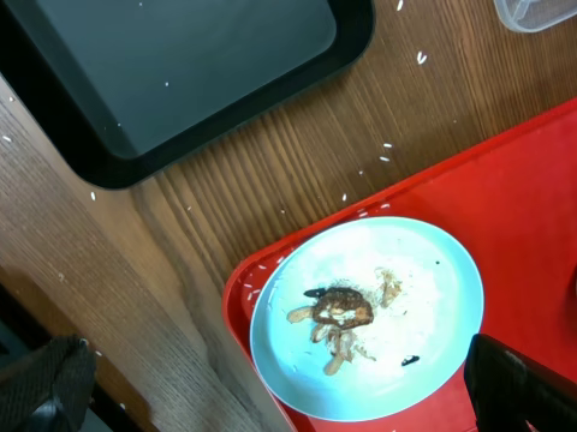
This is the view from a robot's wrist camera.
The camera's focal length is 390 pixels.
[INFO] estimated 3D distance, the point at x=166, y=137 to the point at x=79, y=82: 6.0 centimeters
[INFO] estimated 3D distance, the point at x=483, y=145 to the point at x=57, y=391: 29.5 centimeters
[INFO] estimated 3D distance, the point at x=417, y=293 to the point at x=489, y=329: 9.2 centimeters
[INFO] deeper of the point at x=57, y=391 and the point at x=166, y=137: The point at x=166, y=137
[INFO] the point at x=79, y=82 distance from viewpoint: 23.4 centimeters
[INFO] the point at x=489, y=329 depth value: 34.6 centimeters
